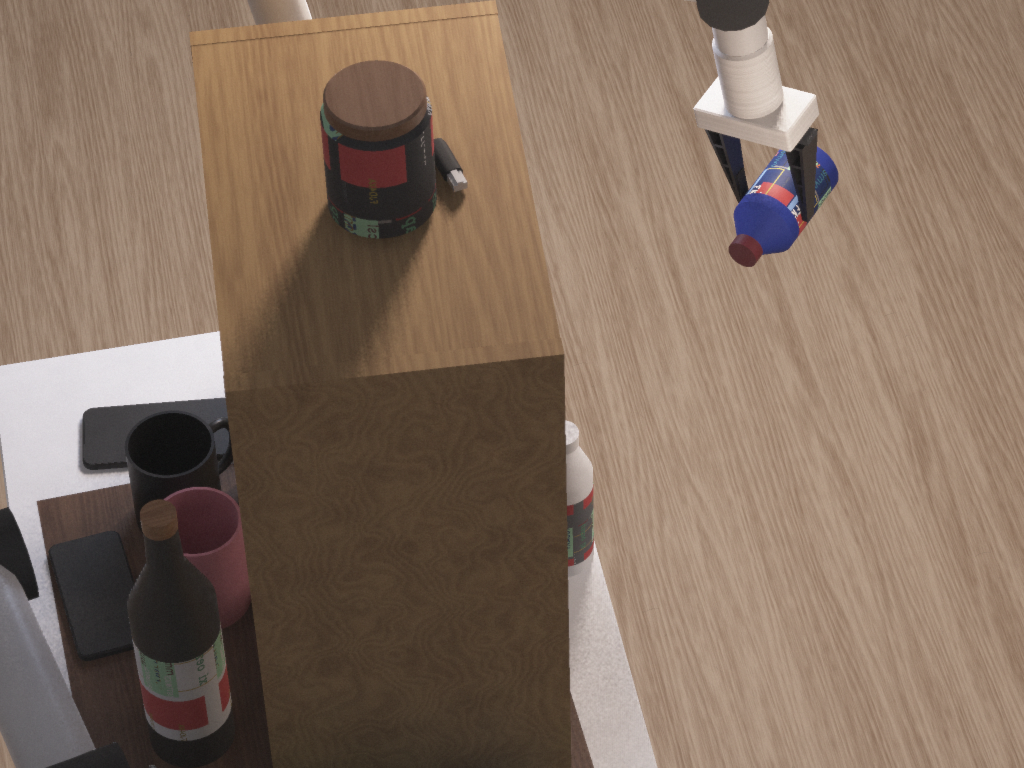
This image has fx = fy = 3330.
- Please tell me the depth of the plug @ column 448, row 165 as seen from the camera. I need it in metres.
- approx. 2.62 m
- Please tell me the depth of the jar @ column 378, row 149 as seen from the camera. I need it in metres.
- approx. 2.50 m
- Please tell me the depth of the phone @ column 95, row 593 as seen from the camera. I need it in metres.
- approx. 3.06 m
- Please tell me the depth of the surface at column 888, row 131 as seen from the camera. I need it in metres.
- approx. 4.39 m
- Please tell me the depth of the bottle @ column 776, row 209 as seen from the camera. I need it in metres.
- approx. 3.12 m
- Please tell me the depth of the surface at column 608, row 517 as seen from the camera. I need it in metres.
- approx. 3.95 m
